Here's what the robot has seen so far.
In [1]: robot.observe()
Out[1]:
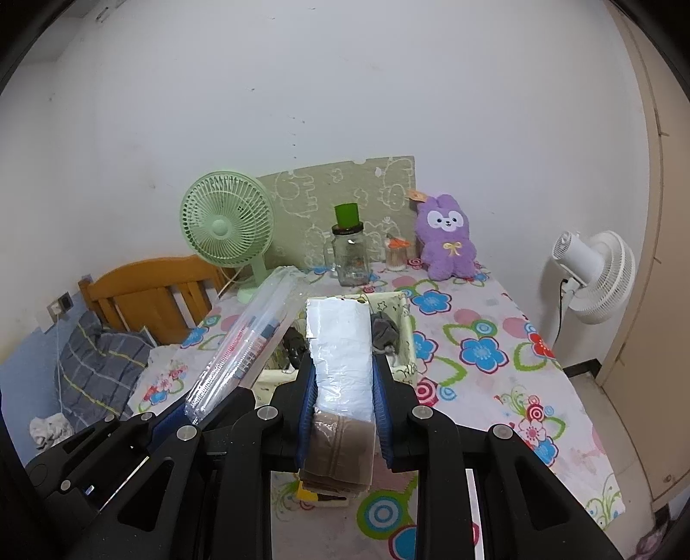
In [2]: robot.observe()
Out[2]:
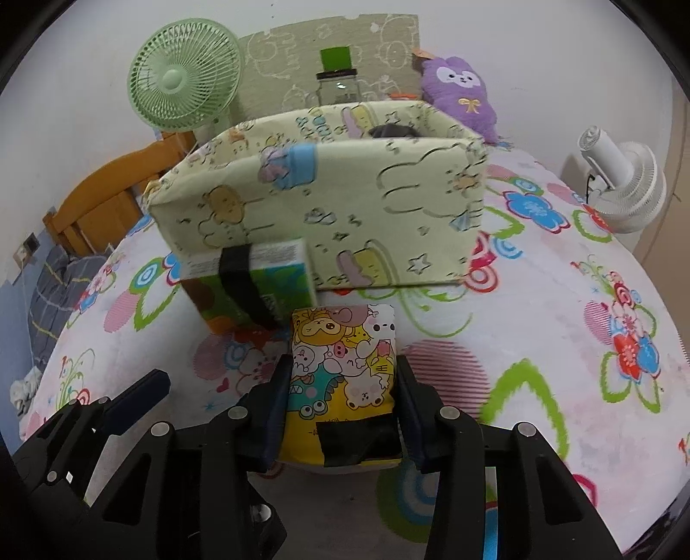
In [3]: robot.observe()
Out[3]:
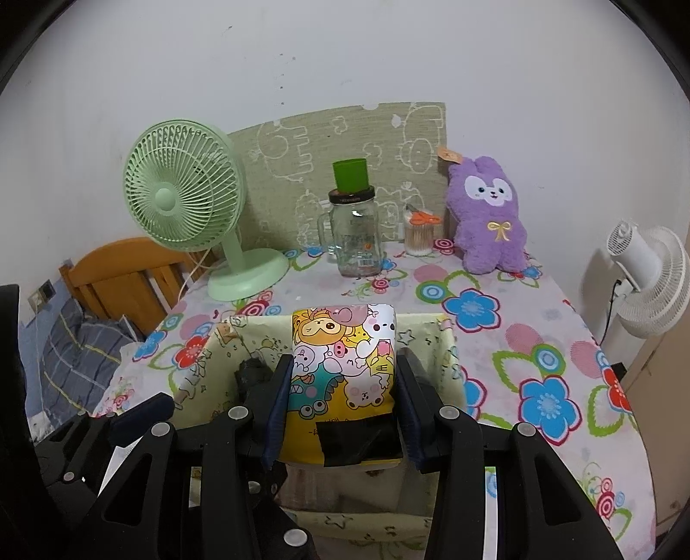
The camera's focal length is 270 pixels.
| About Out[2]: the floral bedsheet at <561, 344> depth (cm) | 12.3 |
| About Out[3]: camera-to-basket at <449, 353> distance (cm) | 16.2 |
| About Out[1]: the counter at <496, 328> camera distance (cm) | 41.1 |
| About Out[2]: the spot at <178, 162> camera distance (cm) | 51.8 |
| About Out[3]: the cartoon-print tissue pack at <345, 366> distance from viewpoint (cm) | 10.6 |
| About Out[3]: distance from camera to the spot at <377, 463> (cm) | 8.6 |
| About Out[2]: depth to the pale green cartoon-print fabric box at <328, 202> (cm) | 12.5 |
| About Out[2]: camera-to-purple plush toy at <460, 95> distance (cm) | 34.6 |
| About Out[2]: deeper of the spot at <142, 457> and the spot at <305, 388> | spot at <305, 388> |
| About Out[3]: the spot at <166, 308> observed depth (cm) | 74.9 |
